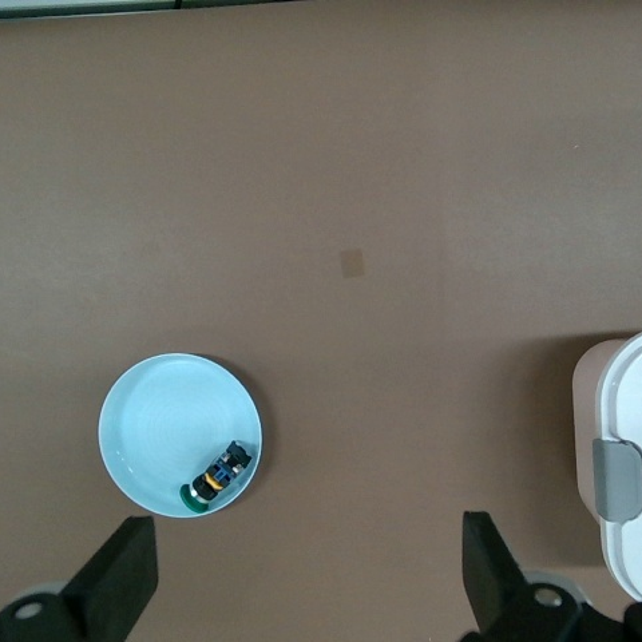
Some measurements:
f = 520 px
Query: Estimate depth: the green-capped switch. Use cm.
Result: 55.0 cm
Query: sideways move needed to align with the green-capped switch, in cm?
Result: 12.5 cm to the left
